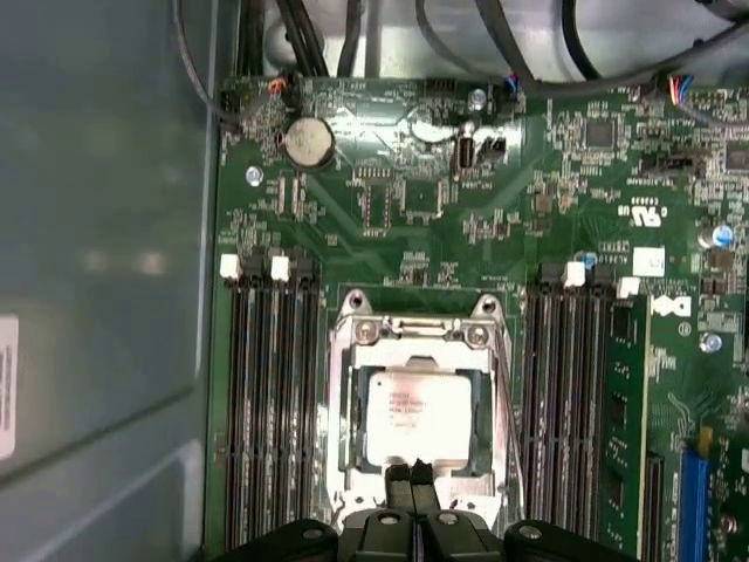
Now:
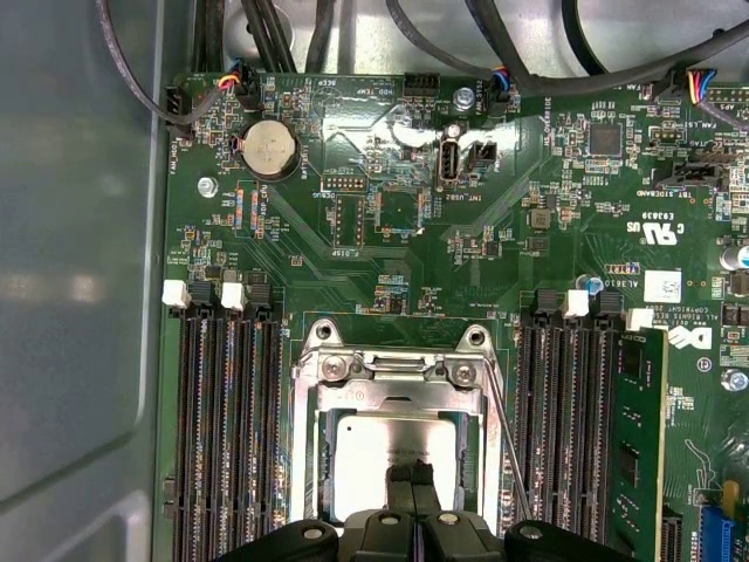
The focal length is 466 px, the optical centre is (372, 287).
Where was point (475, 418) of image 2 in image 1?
[488, 375]
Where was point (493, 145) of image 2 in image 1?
[502, 140]
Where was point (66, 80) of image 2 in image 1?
[150, 84]
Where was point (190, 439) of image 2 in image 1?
[240, 396]
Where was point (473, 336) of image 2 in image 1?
[485, 305]
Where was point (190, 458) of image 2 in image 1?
[239, 412]
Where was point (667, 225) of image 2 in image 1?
[653, 209]
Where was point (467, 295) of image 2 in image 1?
[480, 269]
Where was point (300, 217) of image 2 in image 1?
[335, 202]
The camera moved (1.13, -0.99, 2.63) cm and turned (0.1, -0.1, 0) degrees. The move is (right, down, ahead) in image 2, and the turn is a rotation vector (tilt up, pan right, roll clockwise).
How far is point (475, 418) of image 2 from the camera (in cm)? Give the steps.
Match in image 1: (488, 375)
Lens distortion: small
With the camera's turn undone = (488, 375) rotated by (-0.1, 0.1, 0) degrees = (489, 376)
Shift in y = 376 - 418 = -42 px
Pixels from centre = 376 - 287 = 89 px
Depth = (focal length · move down - pixels from centre · move ahead) / shift = (466 · (-0.99) - 89 · 2.63) / (-42) = (-461.34 - 234.07) / (-42) = -695.41 / (-42) = 16.6 cm
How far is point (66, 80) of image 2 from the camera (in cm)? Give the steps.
Match in image 1: (150, 84)
Lens distortion: small
With the camera's turn undone = (150, 84) rotated by (-0.1, 0.1, 0) degrees = (151, 85)
Shift in x = 151 - 66 = 85 px
Pixels from centre = 151 - 372 = -221 px
Depth = (focal length · move right - pixels from centre · move ahead) / shift = (466 · 1.13 - (-221) · 2.63) / 85 = (526.58 - (-581.23)) / 85 = 1107.81 / 85 = 13.0 cm
